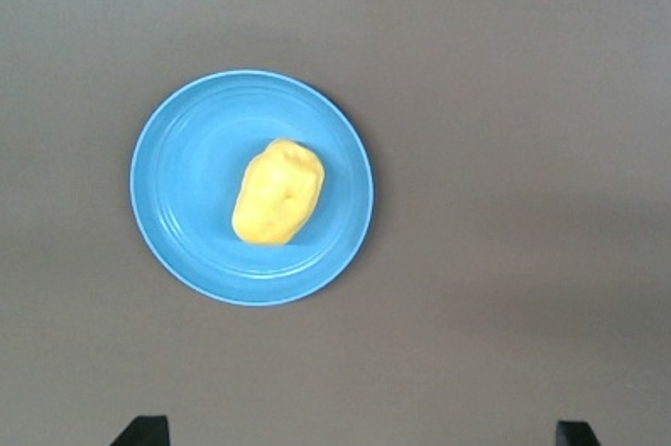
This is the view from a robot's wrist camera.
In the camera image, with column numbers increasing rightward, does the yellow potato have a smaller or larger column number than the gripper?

smaller

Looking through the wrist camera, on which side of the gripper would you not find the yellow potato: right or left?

right

